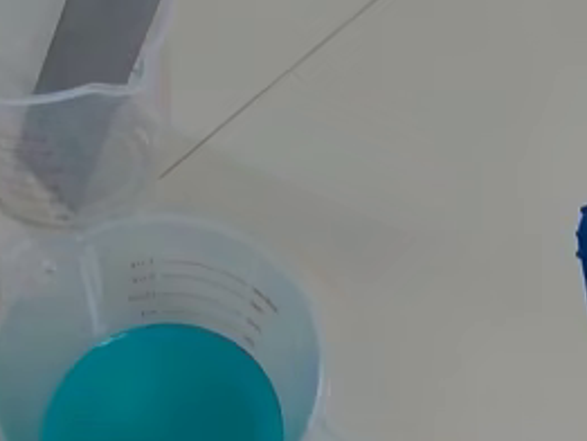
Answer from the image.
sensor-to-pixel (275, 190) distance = 38 cm
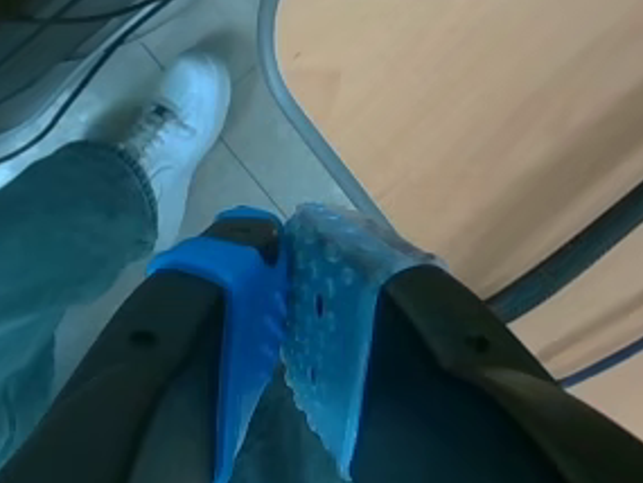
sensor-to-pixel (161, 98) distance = 108 cm
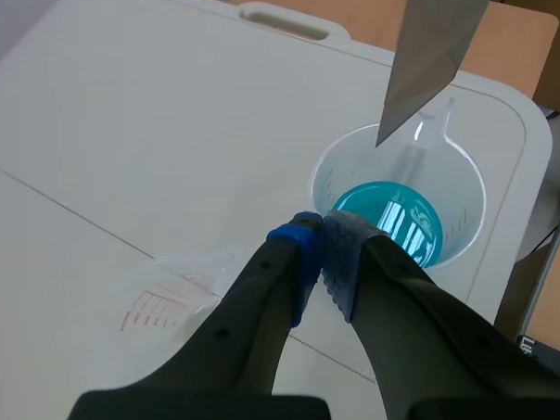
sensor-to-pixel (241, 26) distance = 38 cm
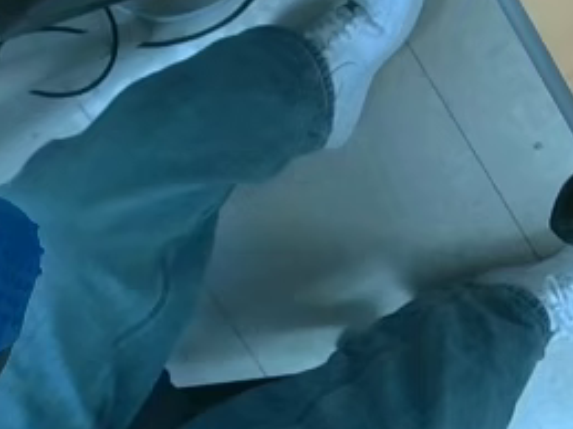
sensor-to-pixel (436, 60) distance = 113 cm
